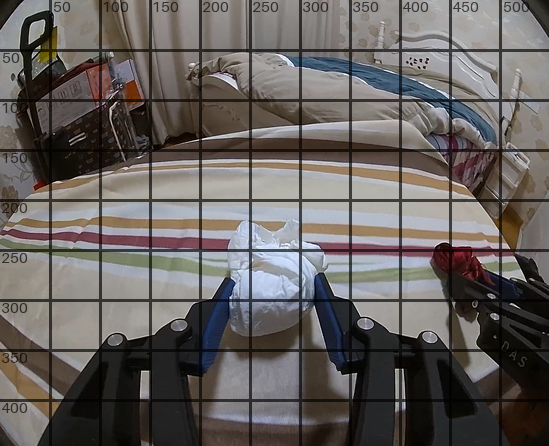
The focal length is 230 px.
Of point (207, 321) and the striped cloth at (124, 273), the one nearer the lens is point (207, 321).
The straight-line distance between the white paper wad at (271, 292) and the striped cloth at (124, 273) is 12.3 centimeters.
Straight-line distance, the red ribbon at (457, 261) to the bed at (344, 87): 40.0 centimeters.
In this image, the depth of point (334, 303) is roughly 8.8 centimeters.
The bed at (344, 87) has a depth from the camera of 38.2 centimeters.
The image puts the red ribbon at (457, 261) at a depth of 12.5 centimeters.
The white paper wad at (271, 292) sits 9.6 centimeters from the camera.
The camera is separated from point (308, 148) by 24.9 centimeters.
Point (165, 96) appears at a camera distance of 137.2 centimeters.
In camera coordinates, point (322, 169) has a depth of 23.2 centimeters.
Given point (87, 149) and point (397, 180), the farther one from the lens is point (87, 149).
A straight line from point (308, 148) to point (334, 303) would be 20.2 centimeters long.
